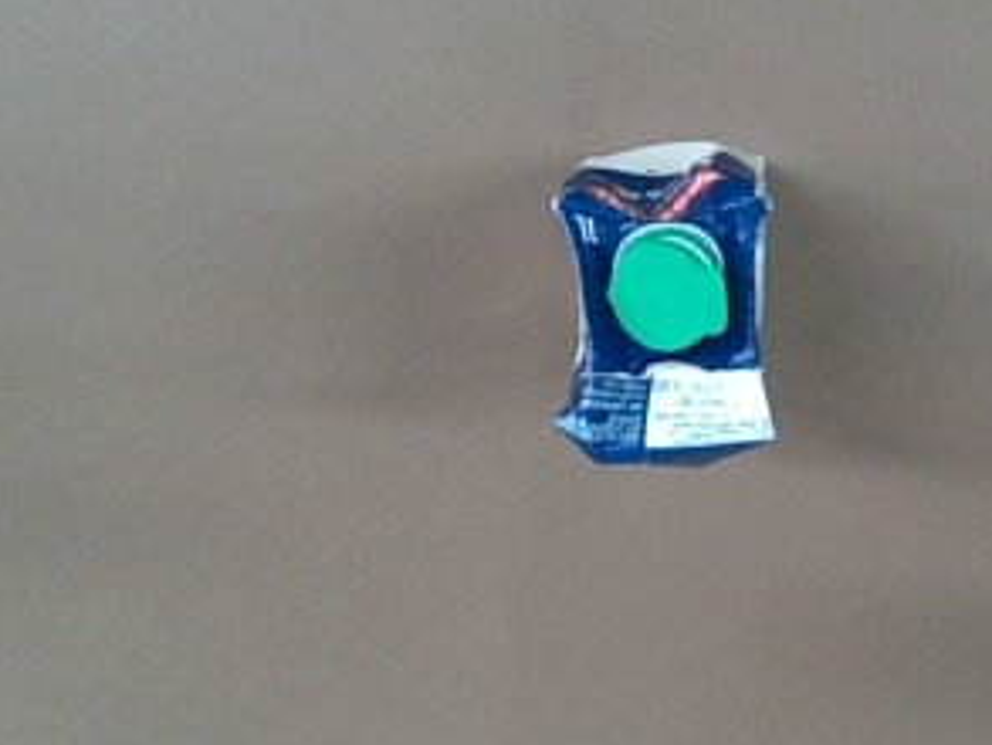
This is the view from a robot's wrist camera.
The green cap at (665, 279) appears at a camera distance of 13.8 in.
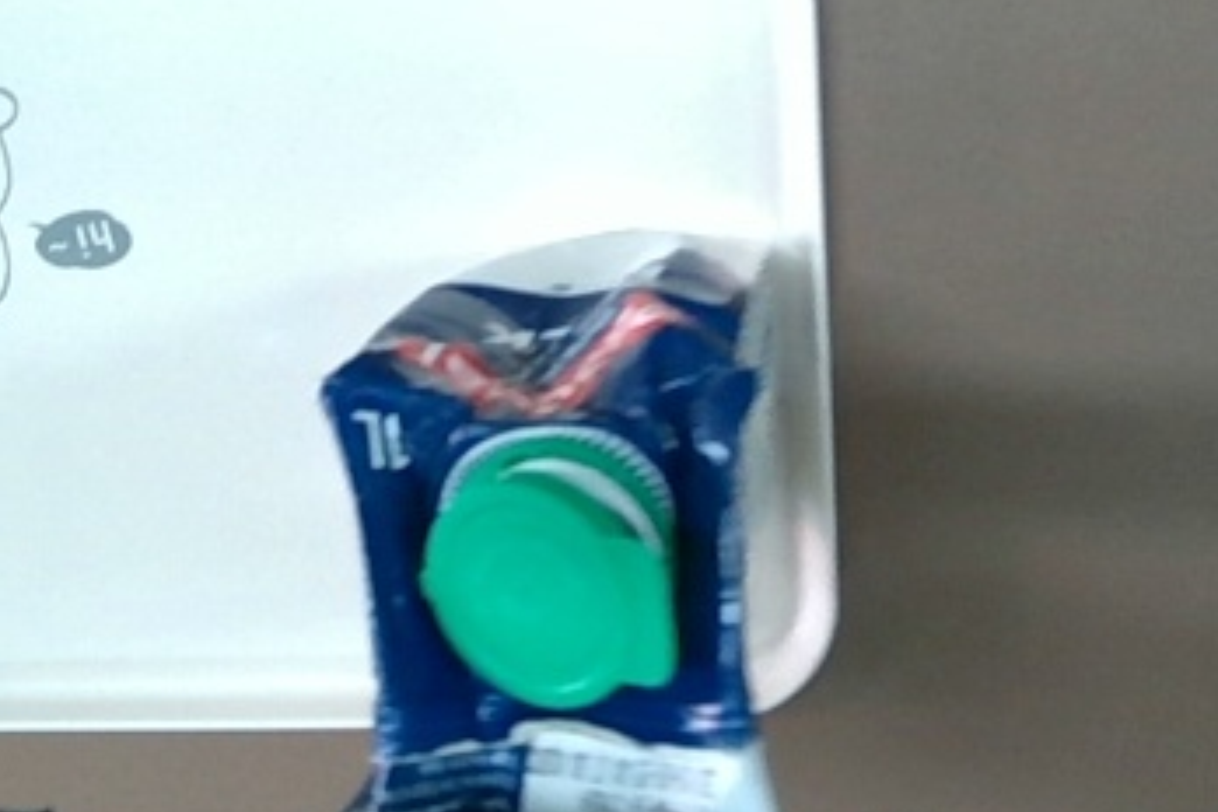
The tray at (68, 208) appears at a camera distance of 14.8 in.
